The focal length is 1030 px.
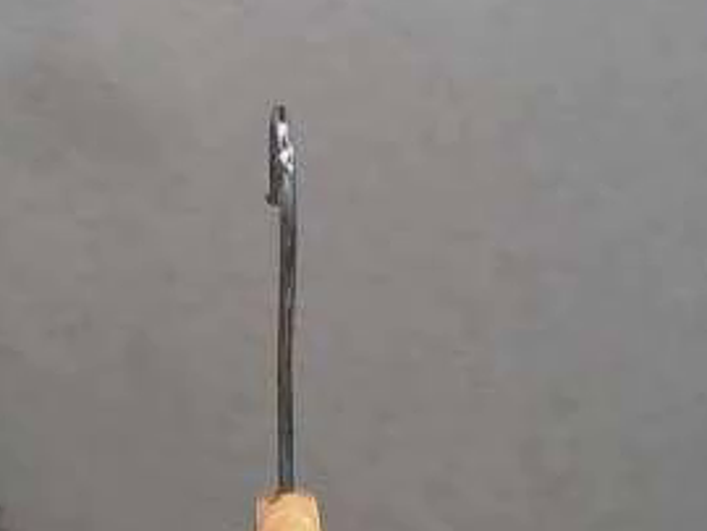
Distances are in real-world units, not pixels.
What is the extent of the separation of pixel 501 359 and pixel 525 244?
5.06 inches

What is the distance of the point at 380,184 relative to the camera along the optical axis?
1175 mm

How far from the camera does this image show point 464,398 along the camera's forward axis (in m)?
1.128

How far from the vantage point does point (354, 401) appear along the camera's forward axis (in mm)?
1138

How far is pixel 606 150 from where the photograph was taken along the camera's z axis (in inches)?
45.66

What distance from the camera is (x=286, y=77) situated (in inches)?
47.48

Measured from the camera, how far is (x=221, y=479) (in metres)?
1.134

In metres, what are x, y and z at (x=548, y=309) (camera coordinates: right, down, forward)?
(0.207, 0.050, 1.136)

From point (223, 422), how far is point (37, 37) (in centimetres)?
52.7

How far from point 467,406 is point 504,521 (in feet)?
0.421

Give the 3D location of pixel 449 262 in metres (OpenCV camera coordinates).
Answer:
(0.102, -0.001, 1.154)

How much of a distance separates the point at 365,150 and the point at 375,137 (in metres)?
0.019

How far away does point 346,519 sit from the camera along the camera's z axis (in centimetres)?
111.6

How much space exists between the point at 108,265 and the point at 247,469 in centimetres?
29.0

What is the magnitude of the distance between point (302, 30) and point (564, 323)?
0.448 meters

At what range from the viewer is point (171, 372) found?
3.804ft

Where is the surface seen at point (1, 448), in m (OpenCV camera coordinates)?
(-0.416, 0.216, 1.162)

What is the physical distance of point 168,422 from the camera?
1.150 metres
